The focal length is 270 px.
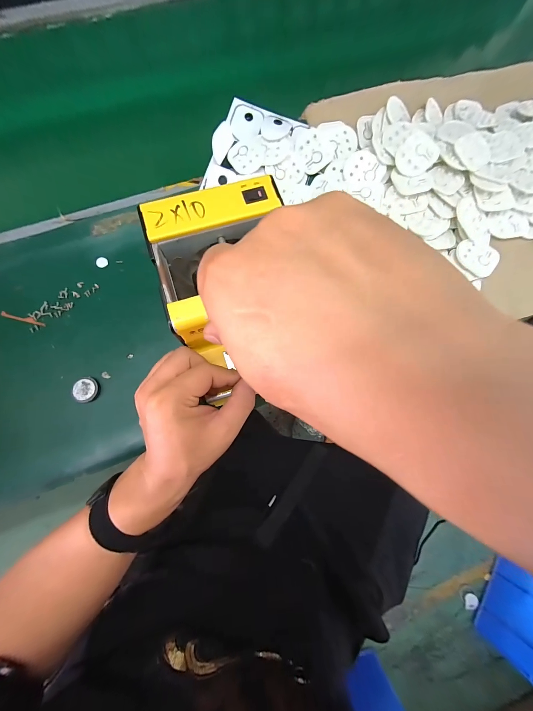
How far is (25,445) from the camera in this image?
0.326 m

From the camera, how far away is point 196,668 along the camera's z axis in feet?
0.708

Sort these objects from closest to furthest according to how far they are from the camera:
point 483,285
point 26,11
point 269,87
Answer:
point 483,285, point 26,11, point 269,87

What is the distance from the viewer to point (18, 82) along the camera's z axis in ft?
1.545

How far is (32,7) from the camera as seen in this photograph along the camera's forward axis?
1.569ft

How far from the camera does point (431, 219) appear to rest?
0.381 m

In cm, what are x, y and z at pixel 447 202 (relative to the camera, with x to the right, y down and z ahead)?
(25.4, -21.4, 37.5)

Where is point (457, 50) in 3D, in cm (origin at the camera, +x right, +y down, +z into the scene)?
(62.4, -100.0, 87.6)

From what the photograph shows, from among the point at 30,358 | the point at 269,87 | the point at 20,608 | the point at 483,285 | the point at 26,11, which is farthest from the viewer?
the point at 269,87

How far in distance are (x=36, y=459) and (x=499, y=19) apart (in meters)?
1.613

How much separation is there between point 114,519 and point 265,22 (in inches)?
38.96

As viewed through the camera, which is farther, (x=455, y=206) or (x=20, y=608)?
(x=455, y=206)

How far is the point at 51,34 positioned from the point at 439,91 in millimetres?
674

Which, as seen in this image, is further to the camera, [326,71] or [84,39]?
[326,71]

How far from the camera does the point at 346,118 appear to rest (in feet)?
1.358

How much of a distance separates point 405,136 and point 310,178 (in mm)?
139

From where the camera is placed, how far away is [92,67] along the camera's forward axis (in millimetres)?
504

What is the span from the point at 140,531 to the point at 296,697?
19.6 cm

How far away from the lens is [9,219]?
1.891 ft

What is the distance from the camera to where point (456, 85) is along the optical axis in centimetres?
42.9

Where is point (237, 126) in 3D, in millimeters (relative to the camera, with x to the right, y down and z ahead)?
(-43, -347, 405)

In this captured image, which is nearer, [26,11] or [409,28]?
[26,11]

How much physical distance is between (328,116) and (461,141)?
19.5 cm
